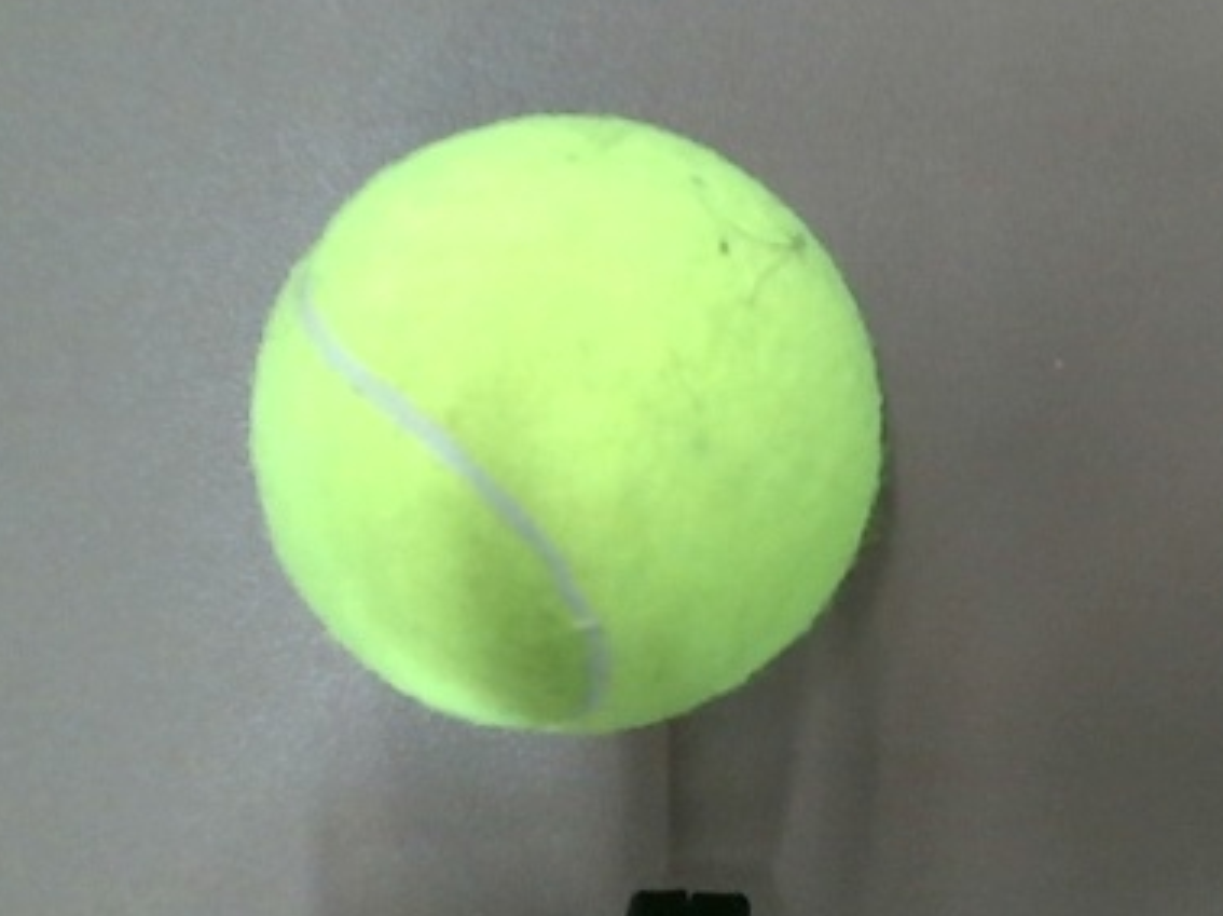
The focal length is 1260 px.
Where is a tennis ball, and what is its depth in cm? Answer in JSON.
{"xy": [571, 409], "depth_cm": 11.3}
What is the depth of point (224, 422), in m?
0.161
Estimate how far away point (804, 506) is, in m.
0.125
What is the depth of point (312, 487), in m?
0.117
